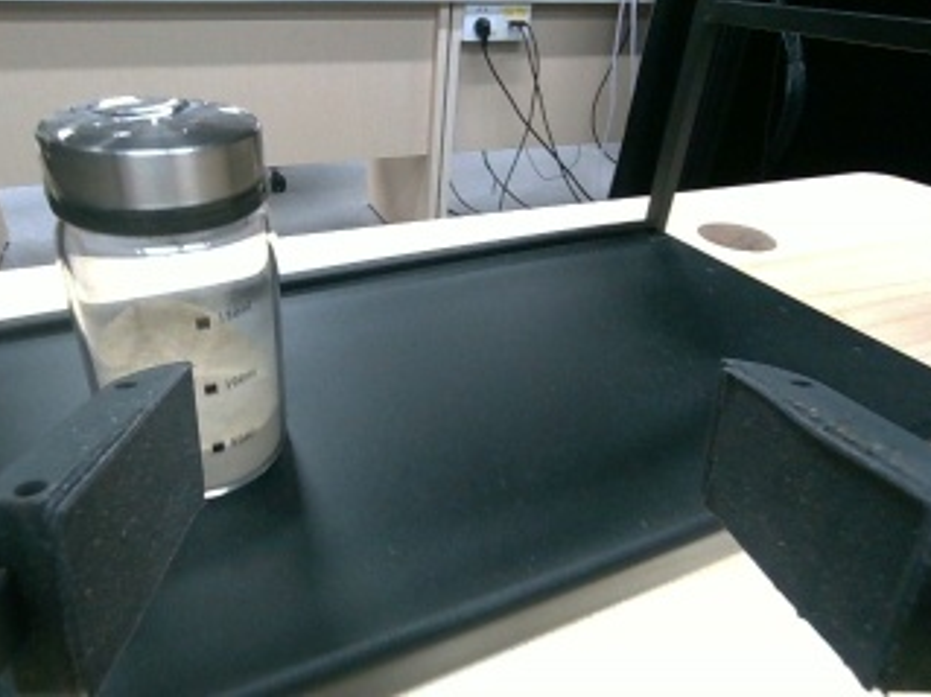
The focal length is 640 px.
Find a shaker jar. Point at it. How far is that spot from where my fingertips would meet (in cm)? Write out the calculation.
Where the fingertips would meet: at (456, 389), depth ~ 11.4 cm
Shaker jar: at (150, 161), depth ~ 14.0 cm
Forward = object depth - fingertip depth = 14.0 - 11.4 = 2.6 cm
Right of the fingertips ~ -6.6 cm
Down from the fingertips ~ -4.9 cm
Straight-line distance = sqrt(forward**2 + right**2 + down**2) = sqrt(2.6**2 + (-6.6)**2 + (-4.9)**2) = 8.6 cm
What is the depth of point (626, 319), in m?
0.299
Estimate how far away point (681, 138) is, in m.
0.361
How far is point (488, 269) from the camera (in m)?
0.339
